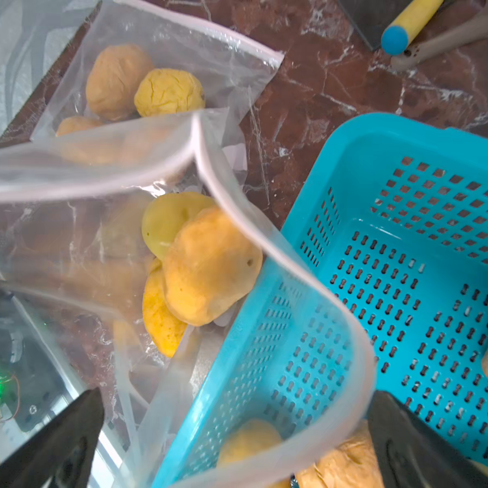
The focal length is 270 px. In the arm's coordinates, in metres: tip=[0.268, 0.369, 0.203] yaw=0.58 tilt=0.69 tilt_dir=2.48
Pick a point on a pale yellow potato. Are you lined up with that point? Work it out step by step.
Pale yellow potato: pixel (122, 65)
Where the gripper would land if lowered vertically: (282, 338)
Offset right in the picture ≈ -0.170 m
Offset up in the picture ≈ 0.277 m
Picture right, in the arm's axes = (cos(yaw), sin(yaw)) = (cos(0.58), sin(0.58)) = (0.836, 0.548)
Picture up, in the arm's axes = (-sin(yaw), cos(yaw)) = (-0.548, 0.836)
Move = offset right × picture right + offset up × picture up = -0.170 × (0.836, 0.548) + 0.277 × (-0.548, 0.836) = (-0.294, 0.138) m
New position = tip + move = (0.268, 0.369) + (-0.294, 0.138) = (-0.026, 0.507) m
Distance to move = √((-0.294)² + 0.138²) = 0.325 m
Lined up (within 0.02 m)? 0.325 ≥ 0.02, so no
